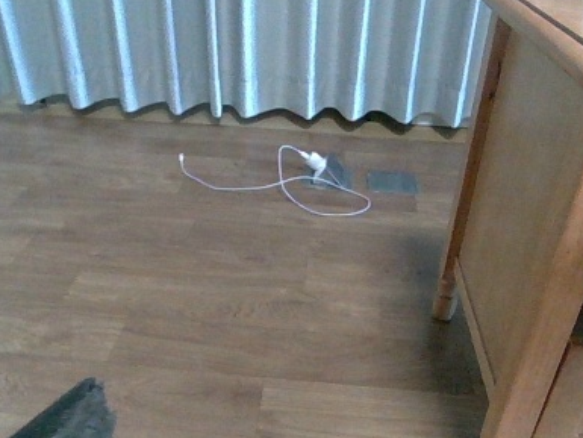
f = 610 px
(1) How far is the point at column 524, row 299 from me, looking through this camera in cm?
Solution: 55.0
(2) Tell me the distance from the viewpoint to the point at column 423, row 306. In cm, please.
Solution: 103.2
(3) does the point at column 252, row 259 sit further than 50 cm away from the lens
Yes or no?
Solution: Yes
